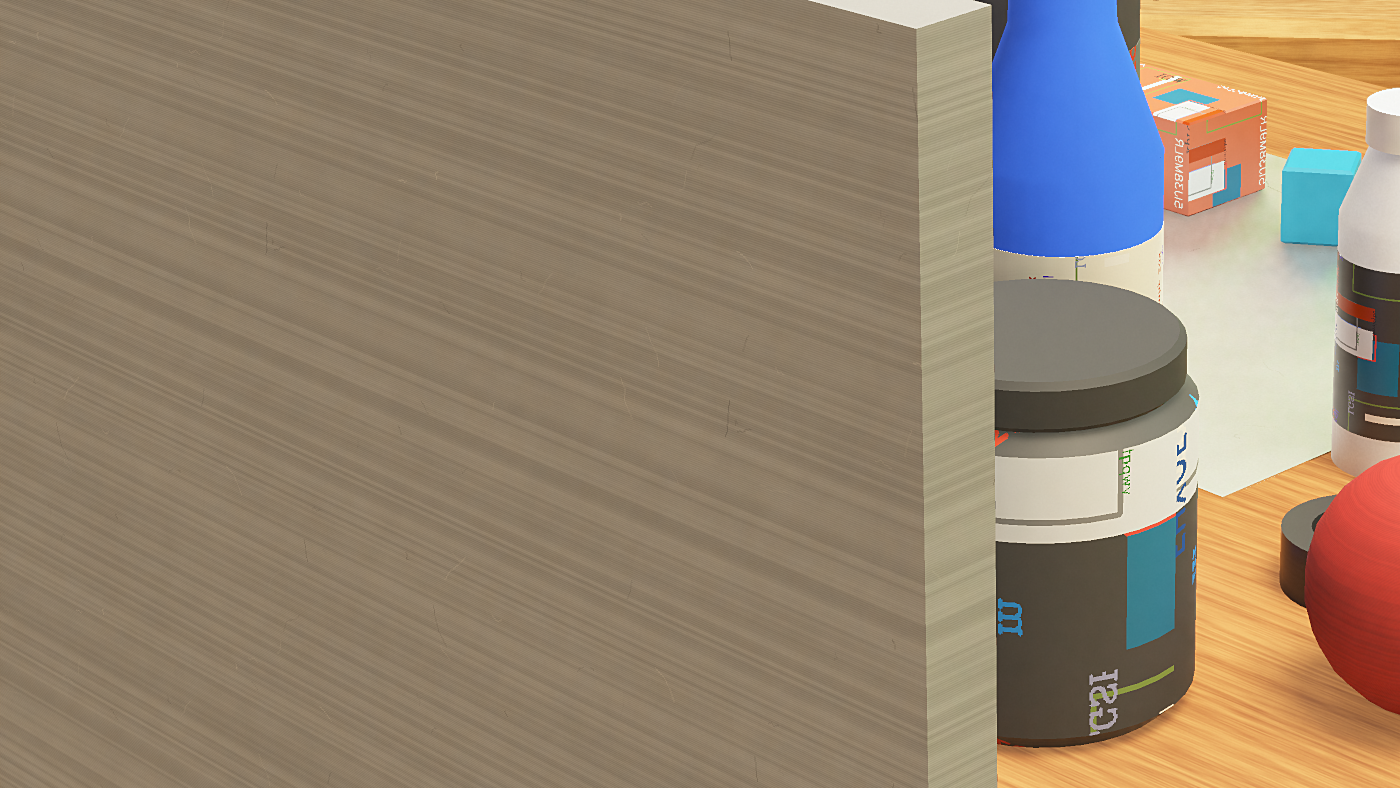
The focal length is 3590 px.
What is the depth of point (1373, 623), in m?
0.982
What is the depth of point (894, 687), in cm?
71.6
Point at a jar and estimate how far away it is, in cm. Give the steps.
Position in the image: (1091, 511)
Edges: (1096, 283), (1096, 741)
Span in pixels = 741 - 283 = 458 px
Real span ~ 13.1 cm
Distance = focal length * real span / span in pixels = 3590 * 13.1 / 458 = 102.7 cm
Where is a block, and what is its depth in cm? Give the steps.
Position in the image: (1315, 194)
Edges: (1316, 244), (1322, 149)
Span in pixels = sqrt((1322 - 1316)**2 + (244 - 149)**2) = 95 px
Real span ~ 3.6 cm
Distance = focal length * real span / span in pixels = 3590 * 3.6 / 95 = 136.0 cm
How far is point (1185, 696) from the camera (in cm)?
103.5
